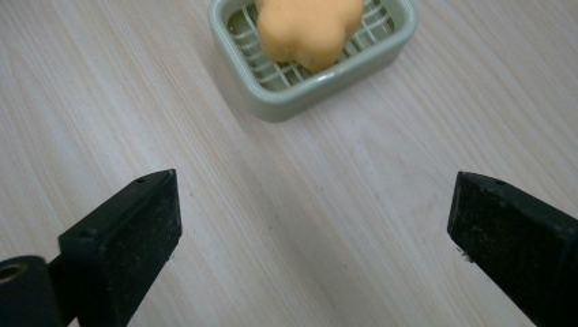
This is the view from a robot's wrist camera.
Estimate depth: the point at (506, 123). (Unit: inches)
around 8.5 in
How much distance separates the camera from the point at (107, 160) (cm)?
around 19.6 cm
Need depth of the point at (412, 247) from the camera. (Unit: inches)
around 7.7 in
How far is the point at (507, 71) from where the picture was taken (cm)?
around 22.2 cm
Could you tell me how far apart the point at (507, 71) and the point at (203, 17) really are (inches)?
around 9.1 in
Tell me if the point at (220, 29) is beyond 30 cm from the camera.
nope
